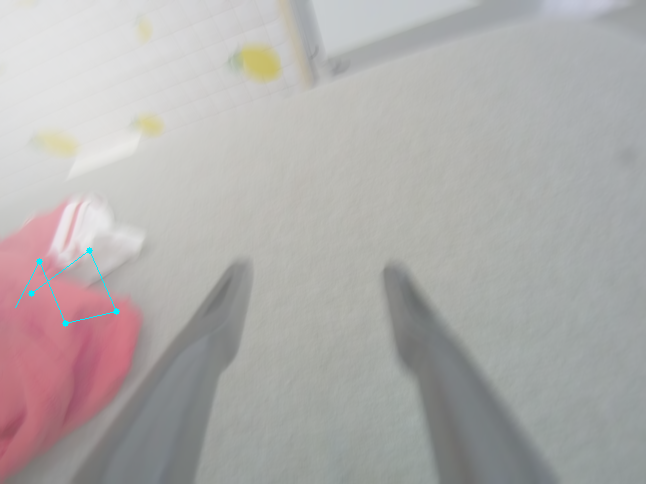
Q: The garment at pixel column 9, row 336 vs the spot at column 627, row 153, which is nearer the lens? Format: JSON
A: {"answer": "garment at pixel column 9, row 336"}
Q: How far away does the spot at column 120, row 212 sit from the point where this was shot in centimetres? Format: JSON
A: {"answer_cm": 30.1}
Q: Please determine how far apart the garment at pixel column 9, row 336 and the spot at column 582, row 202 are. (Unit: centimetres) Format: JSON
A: {"answer_cm": 34.8}
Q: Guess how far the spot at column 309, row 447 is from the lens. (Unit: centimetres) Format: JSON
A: {"answer_cm": 16.1}
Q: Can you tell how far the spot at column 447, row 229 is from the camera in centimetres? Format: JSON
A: {"answer_cm": 21.0}
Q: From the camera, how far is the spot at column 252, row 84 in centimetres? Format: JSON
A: {"answer_cm": 80.8}
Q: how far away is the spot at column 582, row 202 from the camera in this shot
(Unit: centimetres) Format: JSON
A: {"answer_cm": 20.3}
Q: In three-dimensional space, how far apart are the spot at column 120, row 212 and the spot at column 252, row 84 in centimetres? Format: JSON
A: {"answer_cm": 62.5}
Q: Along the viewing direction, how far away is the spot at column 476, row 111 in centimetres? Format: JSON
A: {"answer_cm": 26.5}
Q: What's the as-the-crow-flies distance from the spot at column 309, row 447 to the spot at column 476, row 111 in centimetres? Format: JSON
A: {"answer_cm": 26.1}
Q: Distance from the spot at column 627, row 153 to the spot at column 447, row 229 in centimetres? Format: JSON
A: {"answer_cm": 12.9}
